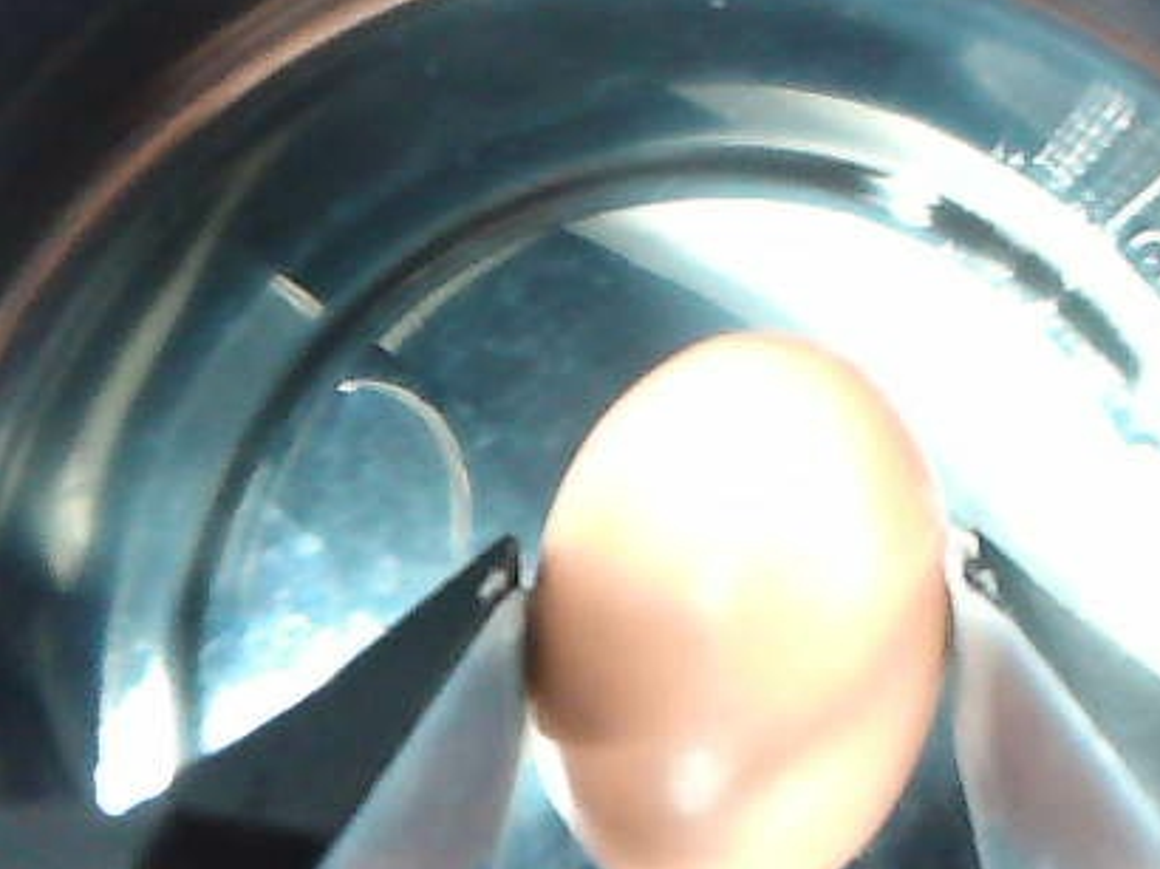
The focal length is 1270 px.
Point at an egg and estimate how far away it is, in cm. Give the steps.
Location: (739, 609)
Edge pixels: (530, 625), (946, 625)
Apparent size = 946 - 530 = 416 px
True size ~ 3.9 cm
Depth = focal length * true size / apparent size = 1270 * 3.9 / 416 = 11.9 cm
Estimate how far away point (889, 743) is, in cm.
11.6
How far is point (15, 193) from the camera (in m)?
0.14
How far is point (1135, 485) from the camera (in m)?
0.19
